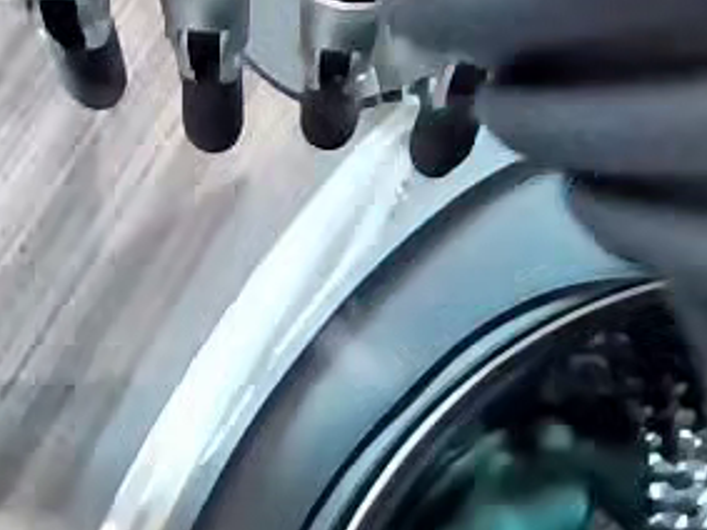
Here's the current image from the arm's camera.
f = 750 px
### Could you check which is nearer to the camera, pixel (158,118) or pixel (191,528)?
The closer one is pixel (191,528).

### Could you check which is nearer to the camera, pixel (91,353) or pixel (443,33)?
The closer one is pixel (443,33).

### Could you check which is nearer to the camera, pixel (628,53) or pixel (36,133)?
The closer one is pixel (628,53).

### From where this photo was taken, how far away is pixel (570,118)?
That's 6.4 cm.

